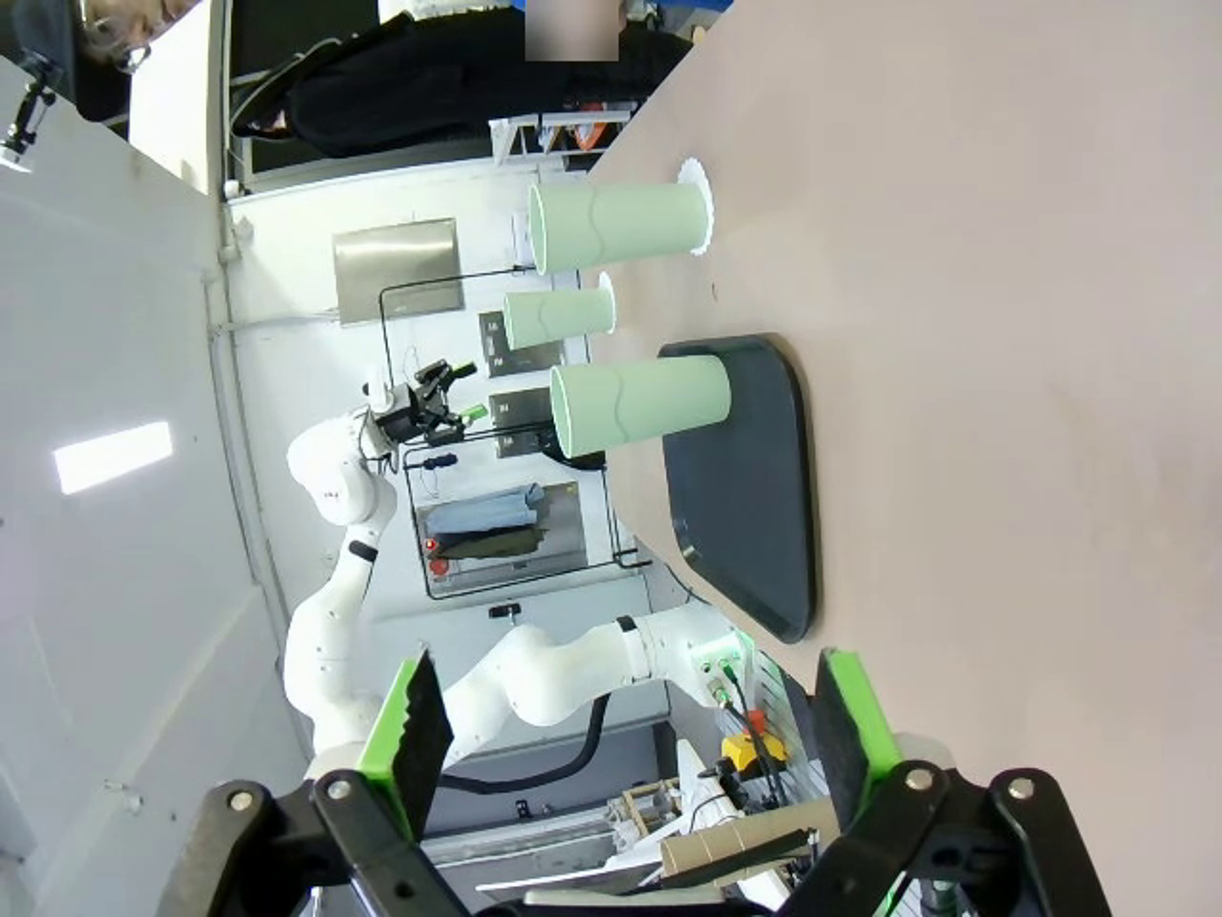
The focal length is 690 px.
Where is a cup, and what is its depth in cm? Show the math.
Location: (608, 405)
Edge pixels: (633, 363), (649, 438)
Span in the image = sqrt((649 - 633)^2 + (438 - 363)^2) = 77 px
Real span: about 7.0 cm
Depth = focal length * real span / span in the image = 690 * 7.0 / 77 = 62.7 cm
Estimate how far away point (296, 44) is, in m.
3.487
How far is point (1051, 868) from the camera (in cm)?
7.2
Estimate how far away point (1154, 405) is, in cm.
21.9
